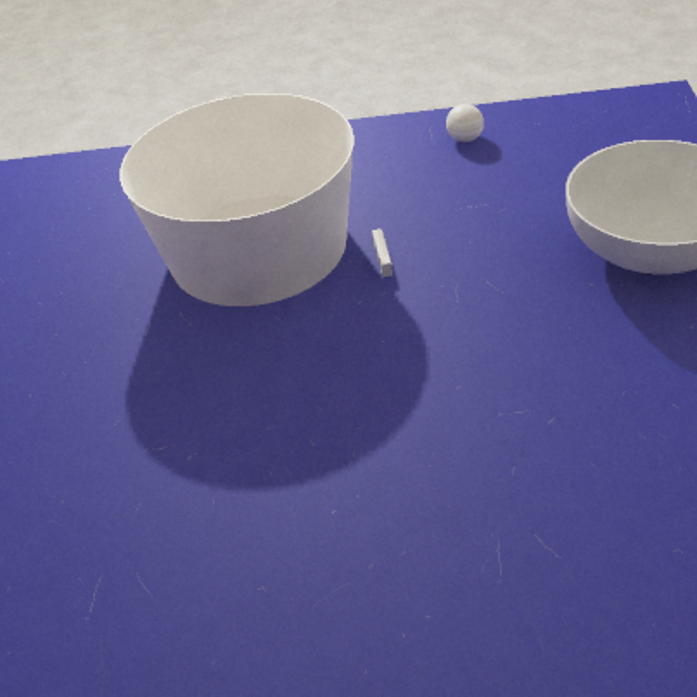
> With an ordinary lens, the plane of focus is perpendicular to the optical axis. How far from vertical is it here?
42 degrees
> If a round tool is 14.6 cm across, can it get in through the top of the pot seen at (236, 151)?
yes
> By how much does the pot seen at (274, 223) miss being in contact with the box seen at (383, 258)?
2.3 cm
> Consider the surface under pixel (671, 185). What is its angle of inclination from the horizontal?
48 degrees
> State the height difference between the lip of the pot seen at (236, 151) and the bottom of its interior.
10.7 cm
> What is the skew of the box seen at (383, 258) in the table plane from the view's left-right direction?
82 degrees
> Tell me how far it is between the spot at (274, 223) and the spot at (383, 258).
12.3 cm
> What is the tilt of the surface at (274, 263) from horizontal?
79 degrees
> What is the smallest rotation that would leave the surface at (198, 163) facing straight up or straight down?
79 degrees
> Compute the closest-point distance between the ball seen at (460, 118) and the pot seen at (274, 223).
15.5 cm
